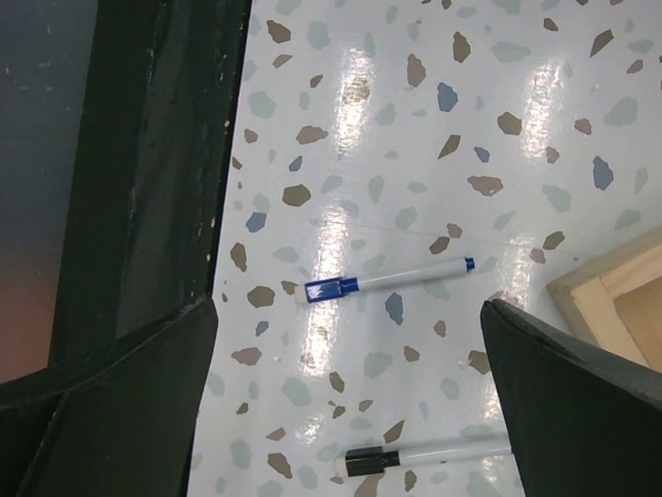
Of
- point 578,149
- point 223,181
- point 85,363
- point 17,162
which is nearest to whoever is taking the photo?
point 85,363

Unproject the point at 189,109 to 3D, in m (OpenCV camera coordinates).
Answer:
(-0.096, -0.095, 0.320)

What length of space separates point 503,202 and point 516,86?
0.071 m

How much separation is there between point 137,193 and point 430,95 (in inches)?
8.14

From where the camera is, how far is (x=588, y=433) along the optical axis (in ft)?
0.264

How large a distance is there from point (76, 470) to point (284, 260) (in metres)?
0.232

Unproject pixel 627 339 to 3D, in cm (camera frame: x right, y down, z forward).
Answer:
(14.2, 4.4, 21.4)

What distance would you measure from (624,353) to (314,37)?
0.852ft

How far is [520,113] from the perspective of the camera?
0.908 ft

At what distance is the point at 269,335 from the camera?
0.308 metres

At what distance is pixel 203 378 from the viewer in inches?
5.48

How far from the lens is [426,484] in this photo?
28.3cm

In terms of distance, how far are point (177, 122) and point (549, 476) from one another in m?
0.303

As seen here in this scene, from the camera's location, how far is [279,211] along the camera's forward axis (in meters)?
0.309

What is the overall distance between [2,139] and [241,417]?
0.879ft

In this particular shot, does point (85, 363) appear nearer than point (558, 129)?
Yes

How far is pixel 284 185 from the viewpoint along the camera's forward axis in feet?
1.012

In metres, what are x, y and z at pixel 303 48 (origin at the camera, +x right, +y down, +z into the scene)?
(-0.018, -0.132, 0.308)

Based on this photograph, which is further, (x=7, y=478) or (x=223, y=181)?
(x=223, y=181)

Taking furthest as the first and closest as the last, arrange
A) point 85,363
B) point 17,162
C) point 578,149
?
point 17,162 → point 578,149 → point 85,363

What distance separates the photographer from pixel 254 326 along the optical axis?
0.310 m

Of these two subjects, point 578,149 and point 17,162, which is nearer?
point 578,149

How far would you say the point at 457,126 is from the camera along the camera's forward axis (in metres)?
0.285
